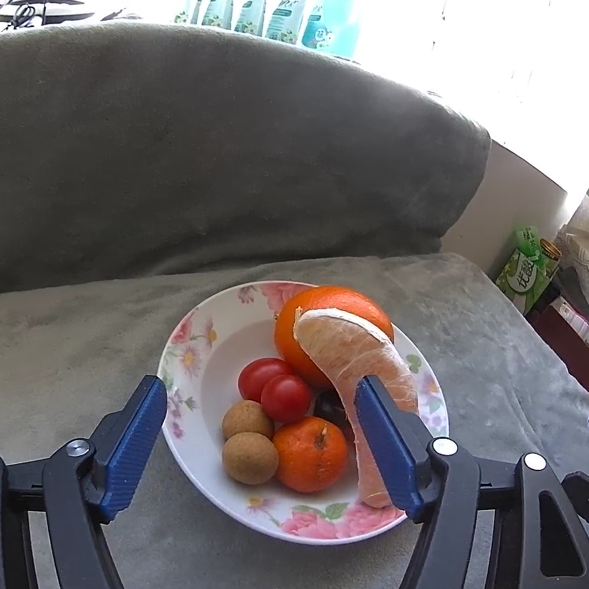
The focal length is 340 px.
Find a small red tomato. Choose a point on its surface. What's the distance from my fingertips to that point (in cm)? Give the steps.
Where the fingertips would meet: at (261, 381), depth ≈ 13.1 cm
Small red tomato: at (287, 396), depth ≈ 16.6 cm
Ahead = object depth - fingertip depth = 16.6 - 13.1 = 3.5 cm
Right of the fingertips ≈ 1.3 cm
Down from the fingertips ≈ 1.8 cm
Total distance = √(ahead² + right² + down²) = √(3.5² + 1.3² + 1.8²) = 4.1 cm
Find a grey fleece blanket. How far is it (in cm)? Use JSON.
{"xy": [184, 556], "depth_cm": 12.3}
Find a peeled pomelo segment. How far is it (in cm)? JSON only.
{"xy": [342, 342], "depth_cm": 16.1}
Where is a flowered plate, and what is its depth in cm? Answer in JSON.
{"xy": [229, 330], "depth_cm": 21.7}
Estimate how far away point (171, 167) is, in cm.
23.4
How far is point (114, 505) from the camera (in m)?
0.062
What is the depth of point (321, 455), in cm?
14.8
